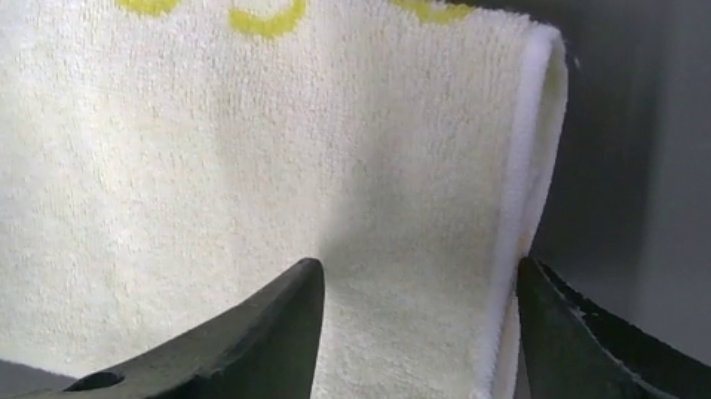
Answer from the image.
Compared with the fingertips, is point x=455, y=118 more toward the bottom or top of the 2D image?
Top
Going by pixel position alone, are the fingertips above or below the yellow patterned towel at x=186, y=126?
Below
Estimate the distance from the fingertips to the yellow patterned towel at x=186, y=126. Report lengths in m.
Approximately 0.071 metres
